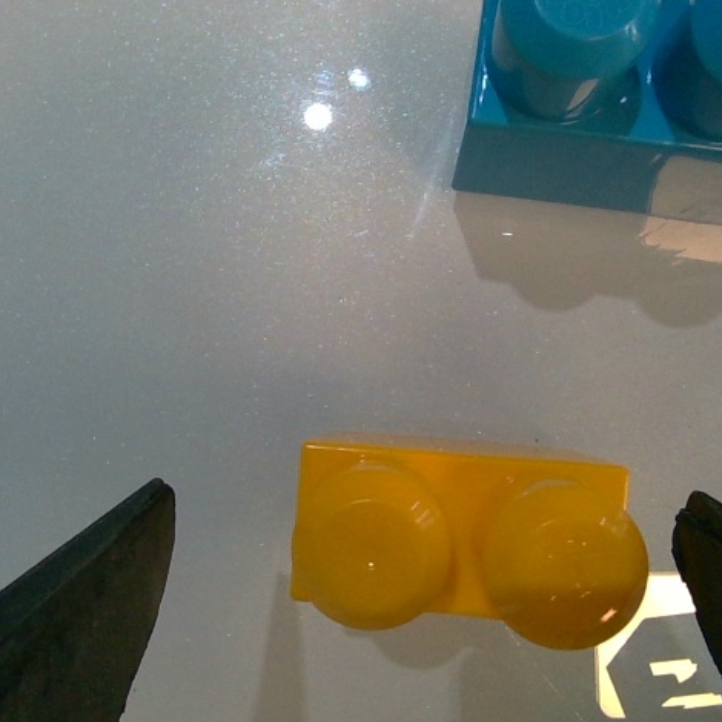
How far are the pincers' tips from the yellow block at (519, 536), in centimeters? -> about 1.7cm
